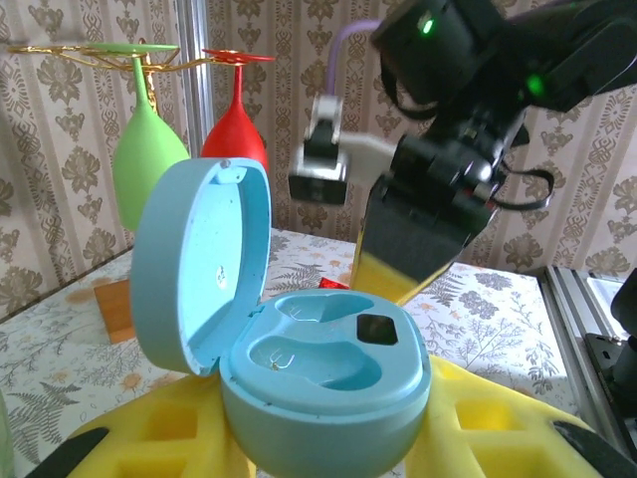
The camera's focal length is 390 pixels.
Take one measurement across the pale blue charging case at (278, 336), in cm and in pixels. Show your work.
Actual span ≈ 5.8 cm
Edge pixels: (147, 204), (400, 459)
Span in the image = √((400 − 147)² + (459 − 204)²) = 359 px
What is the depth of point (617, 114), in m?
0.599
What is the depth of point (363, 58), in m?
0.684
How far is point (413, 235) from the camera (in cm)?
21.6
